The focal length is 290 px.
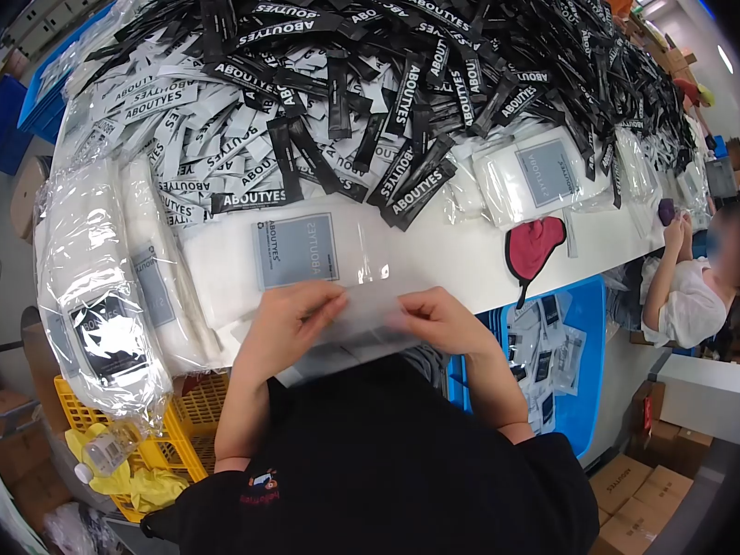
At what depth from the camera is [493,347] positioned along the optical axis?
0.295m

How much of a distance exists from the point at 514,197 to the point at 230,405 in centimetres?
44.8

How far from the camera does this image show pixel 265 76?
0.243 m

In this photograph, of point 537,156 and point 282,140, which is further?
point 537,156

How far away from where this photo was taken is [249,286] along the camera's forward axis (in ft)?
1.100

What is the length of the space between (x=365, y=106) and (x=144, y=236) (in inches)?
12.33

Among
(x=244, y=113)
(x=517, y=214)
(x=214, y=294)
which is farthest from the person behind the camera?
(x=517, y=214)

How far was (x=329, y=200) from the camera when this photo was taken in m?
0.363

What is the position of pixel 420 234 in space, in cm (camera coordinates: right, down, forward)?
(7.0, -5.9, 39.0)

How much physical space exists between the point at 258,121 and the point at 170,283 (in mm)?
221

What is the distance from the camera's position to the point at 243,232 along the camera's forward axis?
0.331m

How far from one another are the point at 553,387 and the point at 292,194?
100.1 centimetres

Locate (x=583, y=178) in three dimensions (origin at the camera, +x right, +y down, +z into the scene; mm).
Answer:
(337, -155, 334)

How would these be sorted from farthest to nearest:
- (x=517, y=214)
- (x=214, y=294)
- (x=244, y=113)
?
(x=517, y=214) → (x=214, y=294) → (x=244, y=113)

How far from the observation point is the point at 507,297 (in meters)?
0.417

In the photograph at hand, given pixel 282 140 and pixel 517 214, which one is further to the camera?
pixel 517 214

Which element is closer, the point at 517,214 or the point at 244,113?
the point at 244,113

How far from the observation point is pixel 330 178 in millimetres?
353

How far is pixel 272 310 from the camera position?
0.234 metres

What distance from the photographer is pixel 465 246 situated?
404 millimetres

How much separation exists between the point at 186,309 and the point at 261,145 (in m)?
0.219

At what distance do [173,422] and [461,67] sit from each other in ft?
2.420

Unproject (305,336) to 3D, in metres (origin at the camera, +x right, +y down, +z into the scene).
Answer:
(-0.058, 0.053, 0.251)
